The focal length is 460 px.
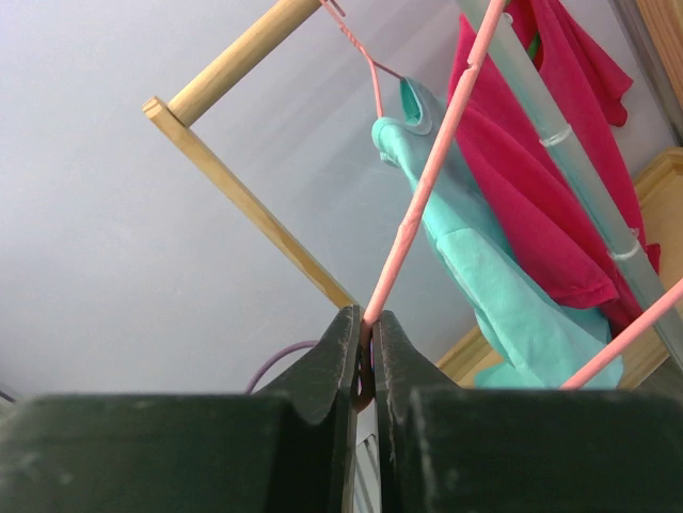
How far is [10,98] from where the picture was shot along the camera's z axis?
56.4cm

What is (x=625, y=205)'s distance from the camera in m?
0.57

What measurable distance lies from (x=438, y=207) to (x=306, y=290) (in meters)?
0.43

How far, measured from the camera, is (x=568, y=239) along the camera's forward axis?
1.290ft

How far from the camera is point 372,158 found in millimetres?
657

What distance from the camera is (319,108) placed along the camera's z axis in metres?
0.62

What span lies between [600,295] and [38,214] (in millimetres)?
655

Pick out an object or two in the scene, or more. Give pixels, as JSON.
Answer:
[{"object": "wire", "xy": [429, 182]}]

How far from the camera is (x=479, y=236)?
287 millimetres

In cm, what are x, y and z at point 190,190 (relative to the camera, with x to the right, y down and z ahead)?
(-20.0, -8.7, 63.1)

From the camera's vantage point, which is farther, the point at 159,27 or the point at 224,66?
the point at 159,27

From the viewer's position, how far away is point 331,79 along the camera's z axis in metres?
0.62

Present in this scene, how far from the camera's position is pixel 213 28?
0.57m

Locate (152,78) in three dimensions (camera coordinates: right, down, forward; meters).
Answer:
(-0.230, -0.217, 0.581)

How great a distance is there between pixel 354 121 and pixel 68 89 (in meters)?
0.35

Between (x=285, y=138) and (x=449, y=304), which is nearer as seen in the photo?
(x=285, y=138)

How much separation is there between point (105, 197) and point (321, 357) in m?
0.61

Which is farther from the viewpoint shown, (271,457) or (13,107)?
(13,107)
